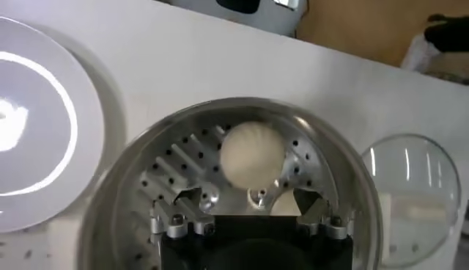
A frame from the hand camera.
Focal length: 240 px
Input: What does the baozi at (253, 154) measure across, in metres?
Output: 0.071
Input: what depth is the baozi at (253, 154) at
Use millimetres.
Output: 252
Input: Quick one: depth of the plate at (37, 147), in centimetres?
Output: 38.2
